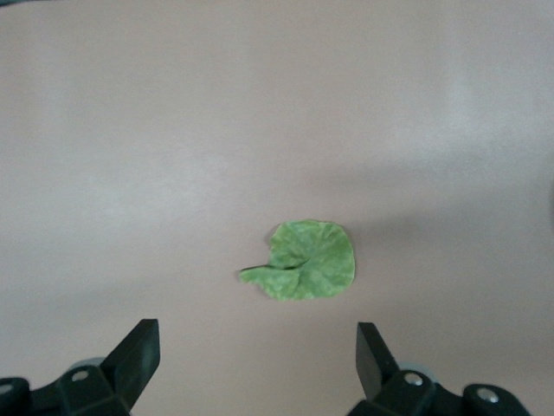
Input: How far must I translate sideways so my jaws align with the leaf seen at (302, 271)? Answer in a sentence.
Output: The sideways correction needed to align the end effector with the leaf seen at (302, 271) is 0.039 meters right.
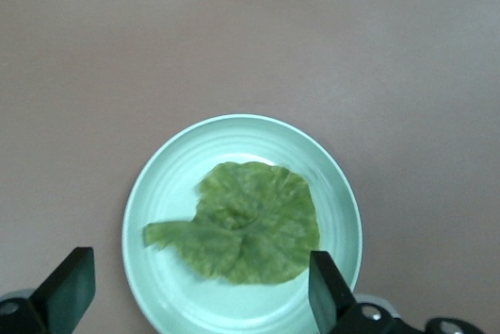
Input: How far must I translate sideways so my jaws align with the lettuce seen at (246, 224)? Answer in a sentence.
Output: The sideways correction needed to align the end effector with the lettuce seen at (246, 224) is 0.028 meters right.
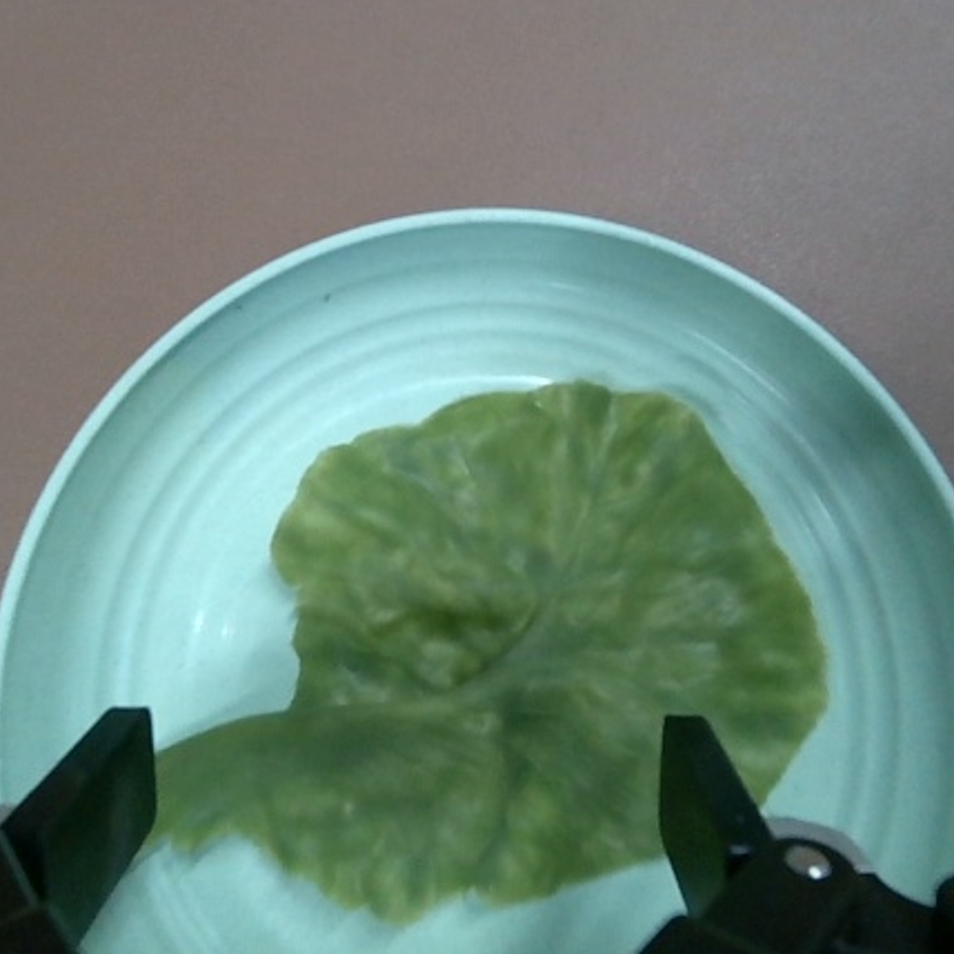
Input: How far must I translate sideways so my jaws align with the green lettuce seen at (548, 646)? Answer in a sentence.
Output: The sideways correction needed to align the end effector with the green lettuce seen at (548, 646) is 0.028 meters right.
